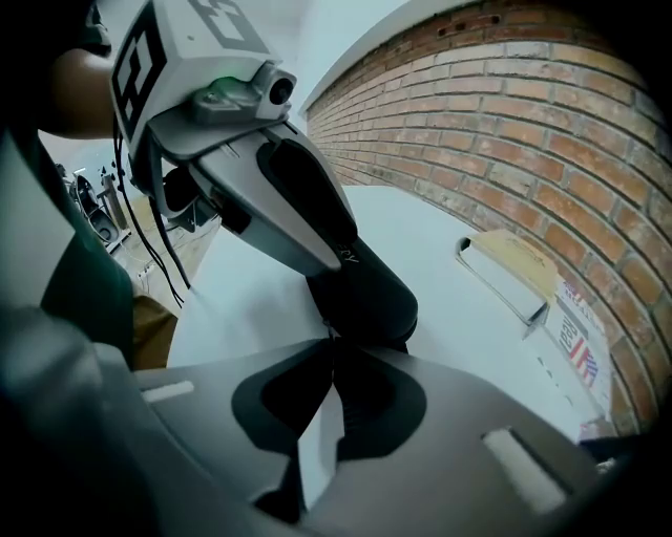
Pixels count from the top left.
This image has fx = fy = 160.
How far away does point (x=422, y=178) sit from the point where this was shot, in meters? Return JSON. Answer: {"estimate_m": 0.478}
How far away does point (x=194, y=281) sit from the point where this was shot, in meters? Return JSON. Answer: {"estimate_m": 0.161}
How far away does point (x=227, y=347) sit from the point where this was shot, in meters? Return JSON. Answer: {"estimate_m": 0.109}
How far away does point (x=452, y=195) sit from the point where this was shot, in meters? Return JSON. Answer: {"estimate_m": 0.391}
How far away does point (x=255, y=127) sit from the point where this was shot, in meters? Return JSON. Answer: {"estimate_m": 0.088}
